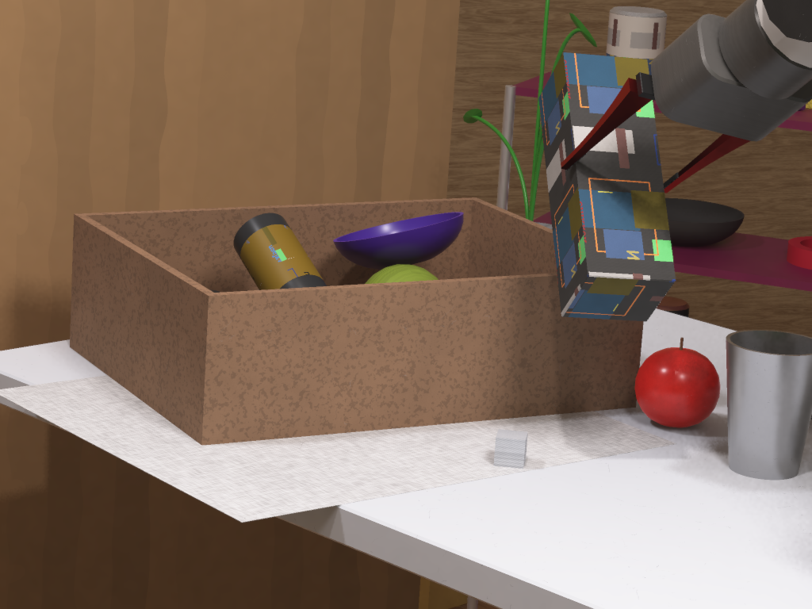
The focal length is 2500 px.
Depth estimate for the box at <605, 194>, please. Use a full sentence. In this image, the depth of the box at <605, 194> is roughly 6.2 feet.
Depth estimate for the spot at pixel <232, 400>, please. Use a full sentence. In this image, the depth of the spot at pixel <232, 400> is roughly 6.4 feet.
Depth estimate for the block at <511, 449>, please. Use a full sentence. In this image, the depth of the block at <511, 449> is roughly 6.4 feet.
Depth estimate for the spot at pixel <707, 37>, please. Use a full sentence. In this image, the depth of the spot at pixel <707, 37> is roughly 5.8 feet.
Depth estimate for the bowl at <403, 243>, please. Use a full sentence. In this image, the depth of the bowl at <403, 243> is roughly 7.1 feet.
